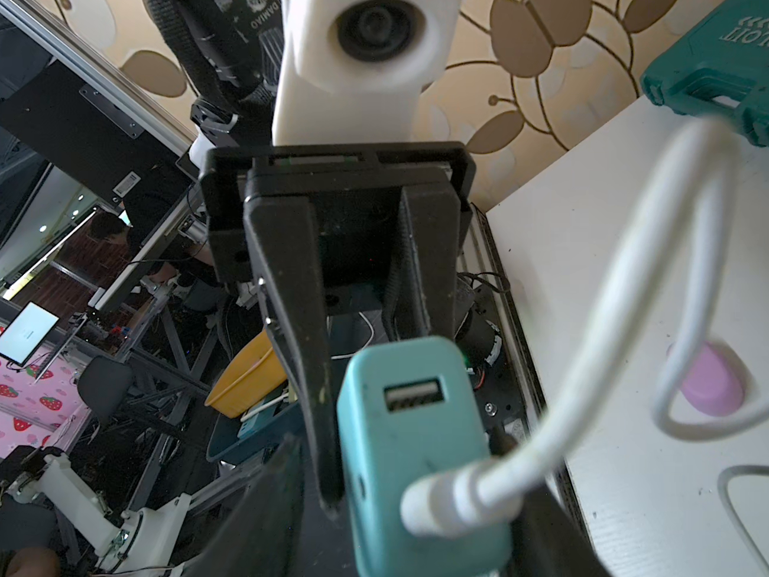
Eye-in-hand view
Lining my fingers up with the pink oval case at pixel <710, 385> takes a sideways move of 260 mm right.
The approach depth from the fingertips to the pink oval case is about 180 mm.
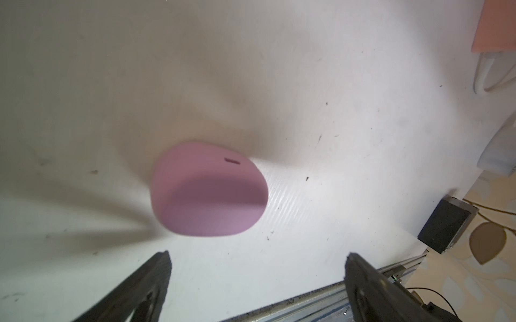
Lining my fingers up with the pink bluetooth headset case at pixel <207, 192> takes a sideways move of 22 mm left.
